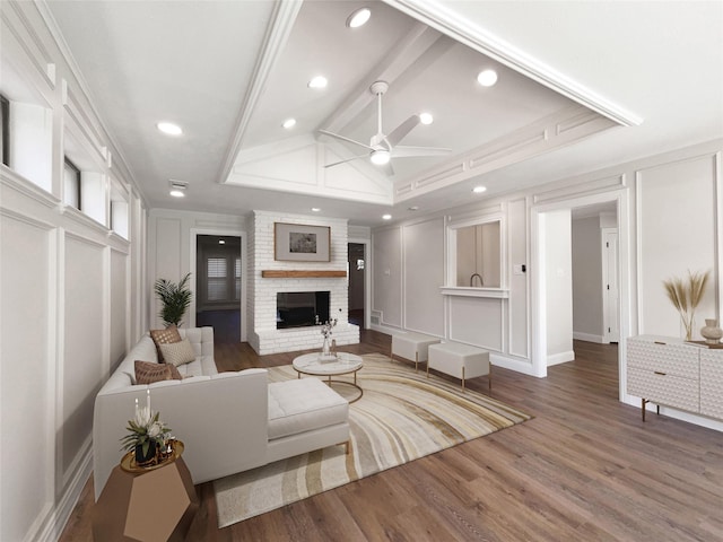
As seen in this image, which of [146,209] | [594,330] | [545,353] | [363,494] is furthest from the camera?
[594,330]

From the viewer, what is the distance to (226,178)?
3797 millimetres

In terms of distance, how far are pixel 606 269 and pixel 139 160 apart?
24.5 ft

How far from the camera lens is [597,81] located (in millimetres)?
2051

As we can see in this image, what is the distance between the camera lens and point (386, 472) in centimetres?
218

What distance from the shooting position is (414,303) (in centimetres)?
643

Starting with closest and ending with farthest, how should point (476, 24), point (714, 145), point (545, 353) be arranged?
point (476, 24) < point (714, 145) < point (545, 353)

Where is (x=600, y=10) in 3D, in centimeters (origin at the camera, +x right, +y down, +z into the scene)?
(112, -122, 151)

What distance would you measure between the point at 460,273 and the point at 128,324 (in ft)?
18.3

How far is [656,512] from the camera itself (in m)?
1.82

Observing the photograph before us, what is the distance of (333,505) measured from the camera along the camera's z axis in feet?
6.11

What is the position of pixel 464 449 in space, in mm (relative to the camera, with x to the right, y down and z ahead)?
(789, 1366, 2467)

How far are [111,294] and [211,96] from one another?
1907 millimetres

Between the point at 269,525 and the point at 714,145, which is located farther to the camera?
the point at 714,145

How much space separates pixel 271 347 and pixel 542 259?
4267mm

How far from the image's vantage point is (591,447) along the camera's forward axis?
2492 mm

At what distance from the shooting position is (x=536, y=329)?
4.22 metres

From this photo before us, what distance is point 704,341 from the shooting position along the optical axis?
2.76 metres

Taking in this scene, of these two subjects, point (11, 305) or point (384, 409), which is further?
point (384, 409)

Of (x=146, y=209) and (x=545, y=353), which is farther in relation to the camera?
(x=146, y=209)

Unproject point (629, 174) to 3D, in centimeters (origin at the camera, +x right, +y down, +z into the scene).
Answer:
(276, -99, 332)

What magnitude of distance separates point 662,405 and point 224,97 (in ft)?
14.8

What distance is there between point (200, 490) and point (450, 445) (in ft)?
5.79
